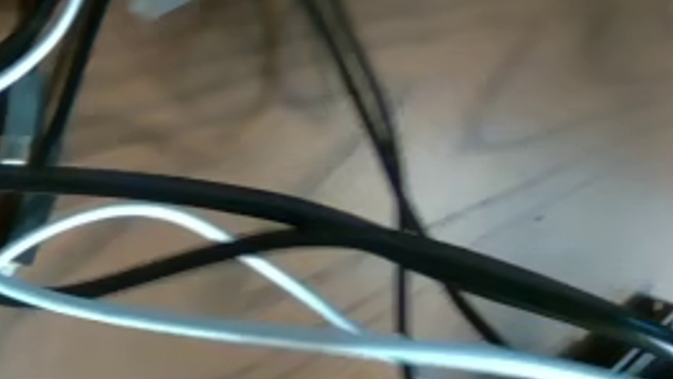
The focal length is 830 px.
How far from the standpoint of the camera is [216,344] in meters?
0.267

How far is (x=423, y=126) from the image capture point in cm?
33.0

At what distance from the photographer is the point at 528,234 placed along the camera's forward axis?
424 millimetres

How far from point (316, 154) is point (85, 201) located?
93 millimetres

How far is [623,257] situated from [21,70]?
0.433 metres

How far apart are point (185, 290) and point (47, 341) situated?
0.049m

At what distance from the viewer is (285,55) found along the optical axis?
259 millimetres

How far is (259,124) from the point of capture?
25.7 cm

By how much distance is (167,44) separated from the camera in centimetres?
22.0

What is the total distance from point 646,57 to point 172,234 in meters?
0.327

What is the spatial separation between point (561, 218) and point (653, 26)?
0.379 feet

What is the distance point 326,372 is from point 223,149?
0.113 metres

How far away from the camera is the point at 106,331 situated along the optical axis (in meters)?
0.228

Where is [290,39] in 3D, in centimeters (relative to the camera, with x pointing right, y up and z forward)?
(-1.5, 4.6, 25.9)

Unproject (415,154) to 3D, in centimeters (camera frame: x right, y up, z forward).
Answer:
(2.8, 1.3, 33.0)

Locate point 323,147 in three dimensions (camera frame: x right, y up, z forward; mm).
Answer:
(-6, 14, 285)

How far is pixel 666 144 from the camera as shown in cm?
54.0

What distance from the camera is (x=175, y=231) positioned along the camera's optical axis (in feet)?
0.786
